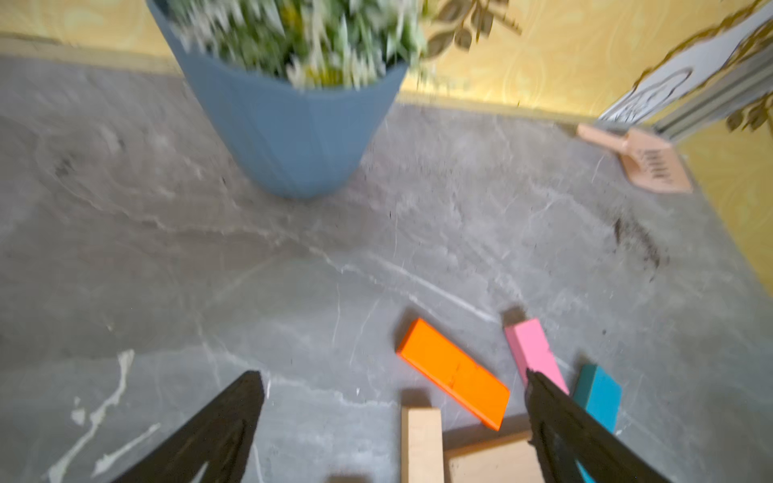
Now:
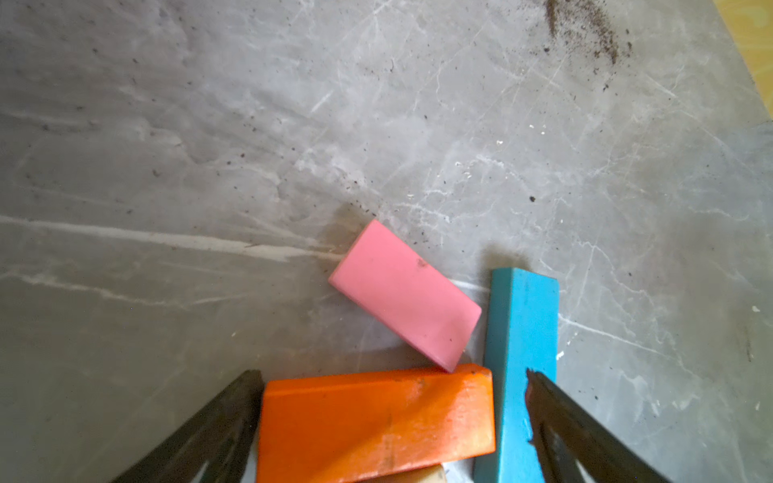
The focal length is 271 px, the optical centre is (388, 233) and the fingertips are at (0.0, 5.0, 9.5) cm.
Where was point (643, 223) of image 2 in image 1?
[678, 373]
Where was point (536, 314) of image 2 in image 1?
[606, 395]
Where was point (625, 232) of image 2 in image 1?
[664, 373]
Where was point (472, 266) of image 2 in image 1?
[570, 357]
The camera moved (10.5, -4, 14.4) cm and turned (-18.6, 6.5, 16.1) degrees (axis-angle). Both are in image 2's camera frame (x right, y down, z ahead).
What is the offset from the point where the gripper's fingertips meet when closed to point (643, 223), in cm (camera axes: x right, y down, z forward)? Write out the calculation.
Same point in image 1: (678, 373)
Lens distortion: small
With the camera's turn undone = (678, 373) rotated by (18.6, -6.5, -16.1) degrees = (617, 201)
Disparity in x = 617 - 643 = -26 px
Pixels from centre = 617 - 388 = 229 px
Depth = (focal length * move right - pixels from centre * move ahead) / disparity = (271 * 10.5 - 229 * 14.4) / (-26) = (2845.5 - 3297.6) / (-26) = -452.1 / (-26) = 17.4 cm
Right of the camera = (x - centre x) * depth / focal length = (643 - 388) * 17.4 / 271 = 16.4 cm
Down from the camera = (y - centre y) * depth / focal length = (223 - 233) * 17.4 / 271 = -0.6 cm
From the fingertips = (right, down, depth) - fingertips = (16.4, -0.6, 17.4) - (0.0, 5.0, 9.5) = (16.4, -5.6, 7.9) cm
Between the fingers? no
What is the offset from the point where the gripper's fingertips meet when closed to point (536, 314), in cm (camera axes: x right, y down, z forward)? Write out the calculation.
Same point in image 1: (606, 395)
Lens distortion: small, but non-square pixels can throw off triangulation
Estimated depth: about 12.6 cm
Right of the camera: about 6.9 cm
Down from the camera: about 3.5 cm
From the fingertips = (right, down, depth) - fingertips = (6.9, 3.5, 12.6) - (0.0, 5.0, 9.5) = (6.9, -1.5, 3.1) cm
Between the fingers? no
